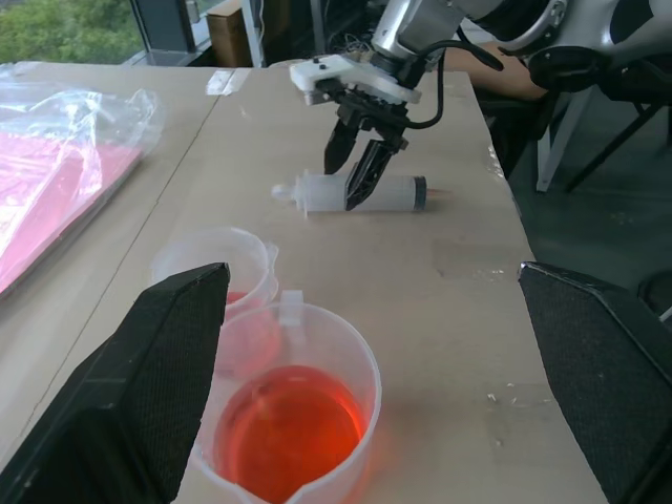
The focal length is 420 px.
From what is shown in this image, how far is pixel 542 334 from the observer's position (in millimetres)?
91

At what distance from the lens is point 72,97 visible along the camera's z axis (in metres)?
0.524

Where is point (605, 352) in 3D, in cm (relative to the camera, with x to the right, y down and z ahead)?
(4.6, 1.7, 7.0)

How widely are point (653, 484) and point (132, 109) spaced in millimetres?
593

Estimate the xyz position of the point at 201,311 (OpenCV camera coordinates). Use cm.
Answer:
(-2.7, 1.2, 8.4)

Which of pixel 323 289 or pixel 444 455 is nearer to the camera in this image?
pixel 444 455

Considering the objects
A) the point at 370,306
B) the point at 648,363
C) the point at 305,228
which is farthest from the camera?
the point at 305,228

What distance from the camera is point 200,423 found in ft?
0.258

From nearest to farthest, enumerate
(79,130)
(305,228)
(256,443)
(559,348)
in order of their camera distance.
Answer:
(559,348) < (256,443) < (305,228) < (79,130)

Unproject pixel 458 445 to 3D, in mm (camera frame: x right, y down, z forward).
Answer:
(80, 126, 268)

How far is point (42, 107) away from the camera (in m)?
0.517

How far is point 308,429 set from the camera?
0.868ft

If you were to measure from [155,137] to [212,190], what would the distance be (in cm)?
13.7

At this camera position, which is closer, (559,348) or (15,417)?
(559,348)

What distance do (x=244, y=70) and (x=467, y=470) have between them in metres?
0.662

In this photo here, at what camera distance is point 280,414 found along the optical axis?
0.874 feet

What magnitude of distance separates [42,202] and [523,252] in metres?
0.482

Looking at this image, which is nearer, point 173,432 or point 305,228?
point 173,432

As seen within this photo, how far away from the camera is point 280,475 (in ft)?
0.815

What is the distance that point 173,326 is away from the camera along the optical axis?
70 mm

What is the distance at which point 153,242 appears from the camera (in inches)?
16.42

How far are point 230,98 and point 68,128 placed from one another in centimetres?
22.5

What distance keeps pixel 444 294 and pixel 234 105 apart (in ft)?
1.430
